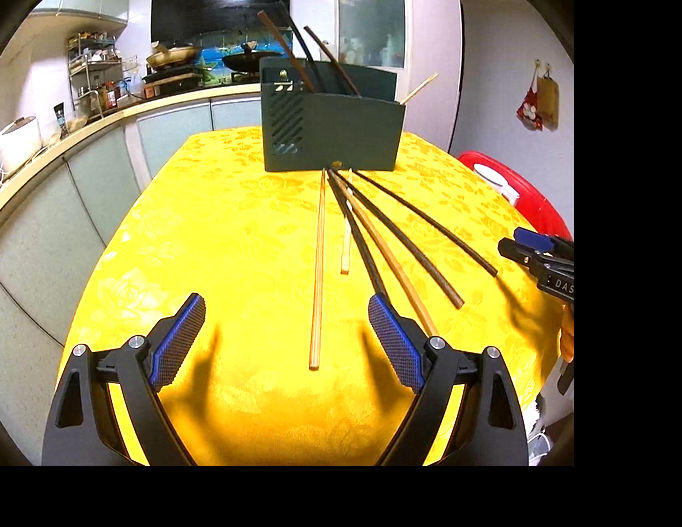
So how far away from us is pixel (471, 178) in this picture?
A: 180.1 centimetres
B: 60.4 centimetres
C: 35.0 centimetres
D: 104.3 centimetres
C
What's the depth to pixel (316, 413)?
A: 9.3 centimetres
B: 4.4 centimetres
A
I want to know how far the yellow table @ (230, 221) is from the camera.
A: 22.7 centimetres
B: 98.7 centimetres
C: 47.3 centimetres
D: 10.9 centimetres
A
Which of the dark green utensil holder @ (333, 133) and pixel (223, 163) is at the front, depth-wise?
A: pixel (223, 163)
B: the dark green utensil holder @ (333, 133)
B
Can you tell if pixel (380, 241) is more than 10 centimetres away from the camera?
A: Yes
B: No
A
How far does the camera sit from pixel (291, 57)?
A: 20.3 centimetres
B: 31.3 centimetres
A
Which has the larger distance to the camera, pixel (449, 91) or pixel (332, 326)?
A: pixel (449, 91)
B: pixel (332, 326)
A
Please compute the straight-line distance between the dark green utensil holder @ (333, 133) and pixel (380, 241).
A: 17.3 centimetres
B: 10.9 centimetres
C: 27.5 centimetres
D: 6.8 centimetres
A
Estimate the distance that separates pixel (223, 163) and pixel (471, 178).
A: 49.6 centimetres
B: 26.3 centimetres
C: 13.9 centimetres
A
